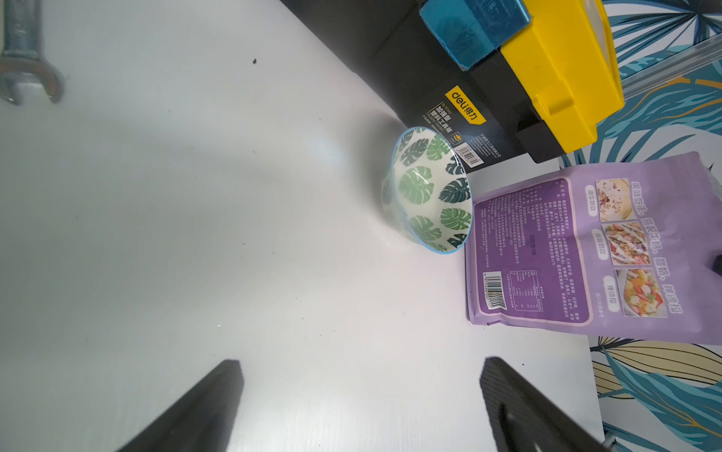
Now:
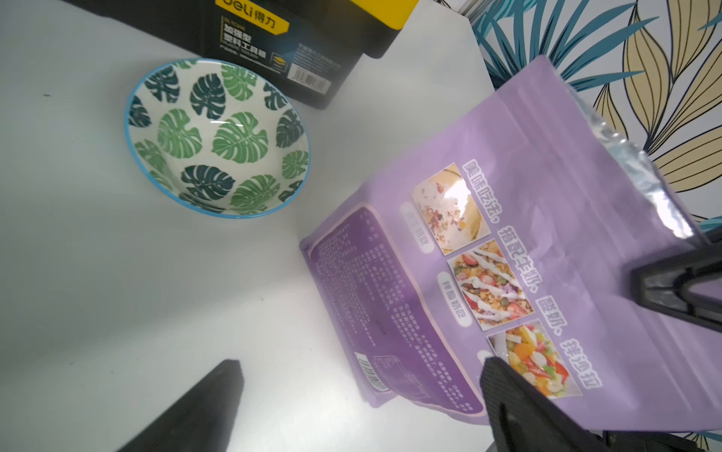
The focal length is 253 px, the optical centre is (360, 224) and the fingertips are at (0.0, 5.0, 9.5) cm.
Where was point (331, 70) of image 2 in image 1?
[491, 155]
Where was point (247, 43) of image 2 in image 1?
[444, 121]
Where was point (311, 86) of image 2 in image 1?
[466, 159]
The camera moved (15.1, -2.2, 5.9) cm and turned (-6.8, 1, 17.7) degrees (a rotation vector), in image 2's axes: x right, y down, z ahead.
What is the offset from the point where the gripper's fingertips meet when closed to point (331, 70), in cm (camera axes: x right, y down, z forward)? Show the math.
In image 1: (491, 155)
Lens distortion: small
Without the rotation = (491, 155) rotated by (6.8, -1, -17.7) degrees = (459, 84)
Shift in x = 459 - 331 = 128 px
Pixels from centre = 459 - 360 = 99 px
Depth = (focal length · move right - pixels from centre · move ahead) / shift = (253 · 15.1 - 99 · 5.9) / 128 = (3820.3 - 584.1) / 128 = 3236.2 / 128 = 25.3 cm
Right of the camera ≈ -2.9 cm
Down from the camera ≈ -14.5 cm
Offset = (right, down, depth) - fingertips = (-2.9, -14.5, 25.3) - (0.0, 5.0, 9.5) = (-2.9, -19.5, 15.8) cm
Is that point where the fingertips would close? no
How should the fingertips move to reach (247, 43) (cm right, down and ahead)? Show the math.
In image 1: (444, 121)
Lens distortion: small
Without the rotation = (444, 121) rotated by (6.8, -1, -17.7) degrees = (402, 63)
Shift in x = 402 - 247 = 155 px
Pixels from centre = 402 - 360 = 42 px
Depth = (focal length · move right - pixels from centre · move ahead) / shift = (253 · 15.1 - 42 · 5.9) / 155 = (3820.3 - 247.8) / 155 = 3572.5 / 155 = 23.0 cm
Right of the camera ≈ -10.3 cm
Down from the camera ≈ -15.5 cm
Offset = (right, down, depth) - fingertips = (-10.3, -15.5, 23.0) - (0.0, 5.0, 9.5) = (-10.3, -20.5, 13.5) cm
Is that point where the fingertips would close? no
